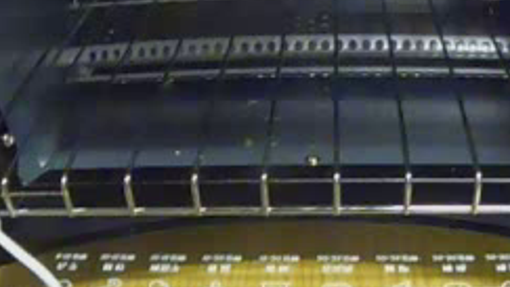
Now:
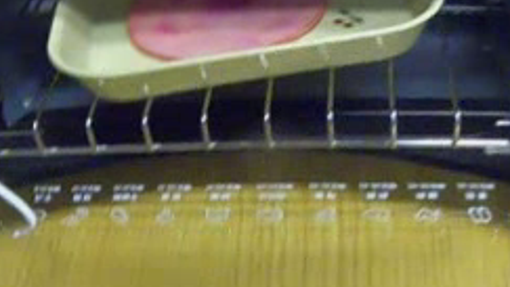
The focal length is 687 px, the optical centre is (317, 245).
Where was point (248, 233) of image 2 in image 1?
out of view
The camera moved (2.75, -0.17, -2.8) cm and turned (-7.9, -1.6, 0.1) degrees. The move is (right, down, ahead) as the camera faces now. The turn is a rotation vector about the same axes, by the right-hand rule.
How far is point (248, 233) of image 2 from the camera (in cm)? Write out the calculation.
In image 1: out of view, so can't triangulate
Depth by eye ≈ 26.8 cm
